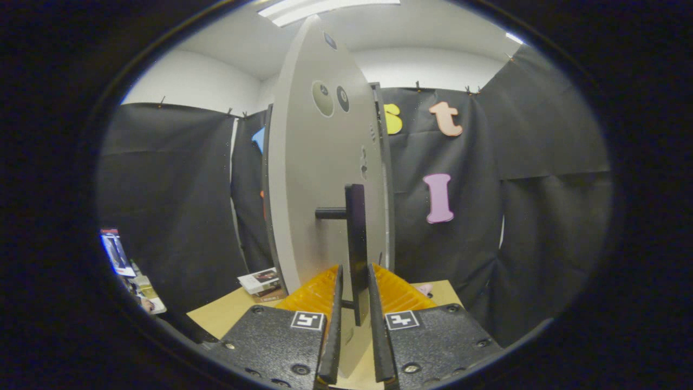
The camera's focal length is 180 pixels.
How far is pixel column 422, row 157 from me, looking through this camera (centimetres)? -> 92.0cm
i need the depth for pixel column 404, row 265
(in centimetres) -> 97.8cm
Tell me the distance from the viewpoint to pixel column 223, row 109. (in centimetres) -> 101.6cm
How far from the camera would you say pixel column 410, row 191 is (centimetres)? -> 95.2cm
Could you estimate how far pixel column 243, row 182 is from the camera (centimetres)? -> 112.8cm
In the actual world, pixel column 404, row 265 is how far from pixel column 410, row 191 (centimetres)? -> 51.0cm
